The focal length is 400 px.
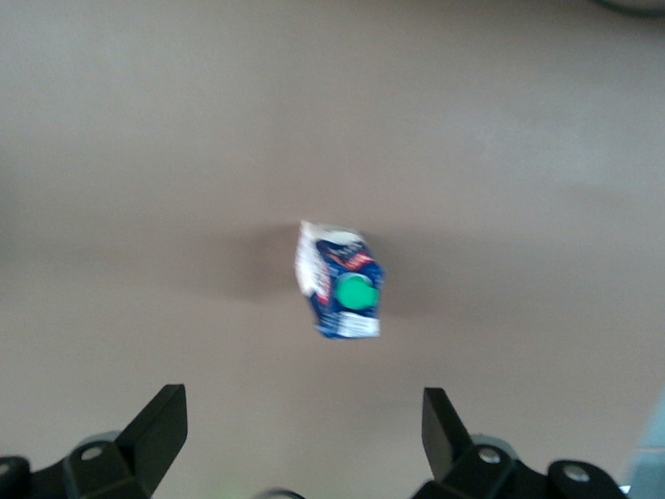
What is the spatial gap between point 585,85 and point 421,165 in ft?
0.843

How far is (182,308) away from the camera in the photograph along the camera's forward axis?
570 millimetres

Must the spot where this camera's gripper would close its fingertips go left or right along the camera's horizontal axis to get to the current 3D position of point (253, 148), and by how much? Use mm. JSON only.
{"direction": "left", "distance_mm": 96}

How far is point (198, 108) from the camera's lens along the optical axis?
19.78 inches

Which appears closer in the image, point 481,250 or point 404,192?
point 404,192

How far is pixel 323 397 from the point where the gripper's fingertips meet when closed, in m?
0.507

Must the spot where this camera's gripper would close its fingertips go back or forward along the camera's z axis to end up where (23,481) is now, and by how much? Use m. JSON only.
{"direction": "back", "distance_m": 0.062}

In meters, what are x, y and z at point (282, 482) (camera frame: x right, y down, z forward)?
(-0.090, 0.392, 0.675)

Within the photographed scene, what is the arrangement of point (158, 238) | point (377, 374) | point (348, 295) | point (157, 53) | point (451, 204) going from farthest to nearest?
point (377, 374) > point (451, 204) > point (158, 238) > point (157, 53) > point (348, 295)

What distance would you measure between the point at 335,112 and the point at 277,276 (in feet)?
0.776

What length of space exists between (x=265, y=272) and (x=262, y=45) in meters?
0.296

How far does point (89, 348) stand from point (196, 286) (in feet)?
0.589

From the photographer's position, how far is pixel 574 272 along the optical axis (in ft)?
2.089

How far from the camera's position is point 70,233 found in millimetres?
523

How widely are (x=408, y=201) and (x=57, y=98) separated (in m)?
0.462

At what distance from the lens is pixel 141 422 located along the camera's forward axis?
12.4 cm

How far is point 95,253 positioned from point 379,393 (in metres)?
0.470

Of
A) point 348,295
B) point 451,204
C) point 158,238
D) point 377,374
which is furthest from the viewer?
point 377,374

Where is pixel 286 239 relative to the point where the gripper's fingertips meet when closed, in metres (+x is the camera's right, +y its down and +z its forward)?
(-0.057, -0.076, 0.399)

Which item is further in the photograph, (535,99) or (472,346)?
(472,346)

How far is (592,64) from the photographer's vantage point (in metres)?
0.551

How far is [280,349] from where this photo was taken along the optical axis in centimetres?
60.7

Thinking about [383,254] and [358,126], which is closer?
[358,126]

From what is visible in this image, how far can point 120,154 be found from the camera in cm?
50.5

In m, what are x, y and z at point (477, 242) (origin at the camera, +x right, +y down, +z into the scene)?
(0.213, -0.013, 0.601)

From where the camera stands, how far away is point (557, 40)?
21.10 inches

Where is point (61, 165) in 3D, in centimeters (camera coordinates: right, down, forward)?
(-34.3, -10.7, 50.0)
